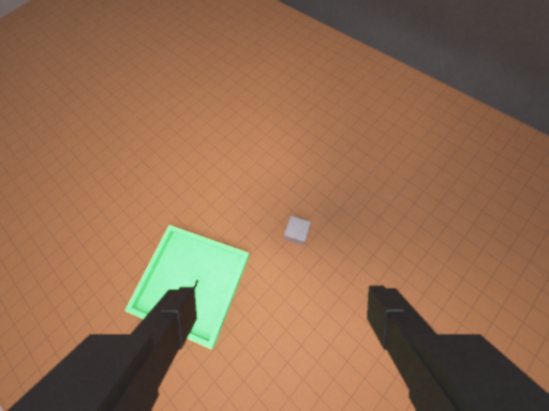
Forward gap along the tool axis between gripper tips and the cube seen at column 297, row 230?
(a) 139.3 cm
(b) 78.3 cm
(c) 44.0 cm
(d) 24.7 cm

d

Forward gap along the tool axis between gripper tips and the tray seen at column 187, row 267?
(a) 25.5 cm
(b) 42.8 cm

a

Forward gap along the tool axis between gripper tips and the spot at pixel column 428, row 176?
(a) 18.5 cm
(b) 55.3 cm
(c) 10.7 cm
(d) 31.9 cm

d

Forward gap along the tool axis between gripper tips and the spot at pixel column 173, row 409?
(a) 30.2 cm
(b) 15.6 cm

b

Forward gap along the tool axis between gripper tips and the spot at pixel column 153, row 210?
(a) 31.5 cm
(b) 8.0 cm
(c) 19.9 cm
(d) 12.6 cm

a

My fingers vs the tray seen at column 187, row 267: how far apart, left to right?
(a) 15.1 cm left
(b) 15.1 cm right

a

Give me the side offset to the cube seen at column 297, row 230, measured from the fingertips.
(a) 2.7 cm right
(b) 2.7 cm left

a

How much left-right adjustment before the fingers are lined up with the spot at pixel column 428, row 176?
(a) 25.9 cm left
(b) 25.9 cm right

b

